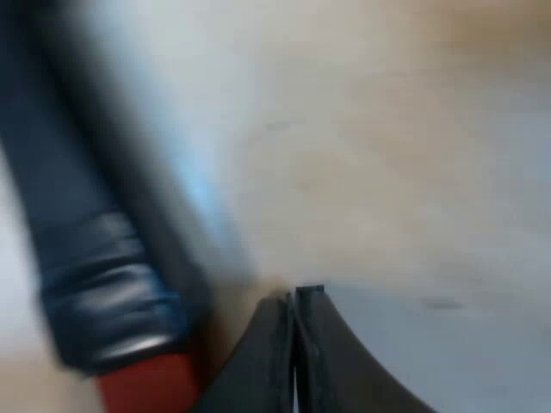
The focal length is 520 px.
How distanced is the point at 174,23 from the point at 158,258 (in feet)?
0.155

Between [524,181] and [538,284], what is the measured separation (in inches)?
0.93

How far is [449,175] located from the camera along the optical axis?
11.3cm

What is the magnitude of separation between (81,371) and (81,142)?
0.139 feet

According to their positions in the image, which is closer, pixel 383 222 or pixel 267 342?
pixel 267 342

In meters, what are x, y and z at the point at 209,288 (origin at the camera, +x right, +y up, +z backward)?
(-0.016, -0.016, -0.116)

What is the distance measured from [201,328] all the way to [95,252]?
0.093 ft

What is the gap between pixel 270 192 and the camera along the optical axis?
11.3cm

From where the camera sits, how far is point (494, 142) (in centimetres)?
11.2

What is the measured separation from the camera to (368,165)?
0.369 ft

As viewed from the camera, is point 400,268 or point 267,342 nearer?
point 267,342

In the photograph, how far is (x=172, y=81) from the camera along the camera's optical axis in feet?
0.356

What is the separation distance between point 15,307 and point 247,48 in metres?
0.075

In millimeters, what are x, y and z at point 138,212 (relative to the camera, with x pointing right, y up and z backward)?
(-29, 1, -104)

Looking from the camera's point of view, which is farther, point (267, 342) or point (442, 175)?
point (442, 175)

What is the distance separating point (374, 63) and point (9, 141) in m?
0.073

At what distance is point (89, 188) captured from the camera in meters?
0.100

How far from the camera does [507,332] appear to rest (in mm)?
120

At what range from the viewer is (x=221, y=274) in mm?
116

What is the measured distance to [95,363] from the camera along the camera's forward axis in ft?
0.306

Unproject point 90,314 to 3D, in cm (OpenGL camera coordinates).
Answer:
(-3.4, -1.8, -9.5)
